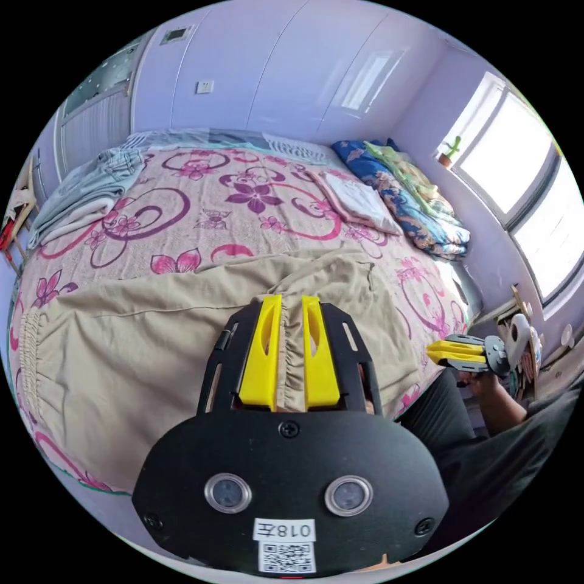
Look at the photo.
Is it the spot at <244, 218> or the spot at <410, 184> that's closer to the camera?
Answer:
The spot at <244, 218>.
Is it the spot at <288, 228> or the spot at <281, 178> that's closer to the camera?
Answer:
The spot at <288, 228>.
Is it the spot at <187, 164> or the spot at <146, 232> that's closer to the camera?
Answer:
The spot at <146, 232>.
